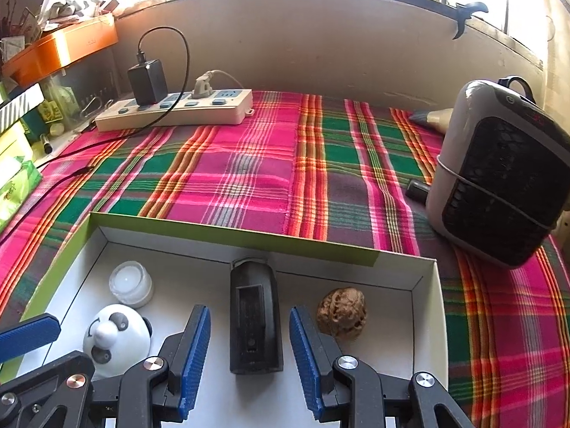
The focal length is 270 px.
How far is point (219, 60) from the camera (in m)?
0.418
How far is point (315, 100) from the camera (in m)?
0.355
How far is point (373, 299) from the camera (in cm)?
15.1
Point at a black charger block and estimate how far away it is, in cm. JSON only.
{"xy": [255, 317], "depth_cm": 13.1}
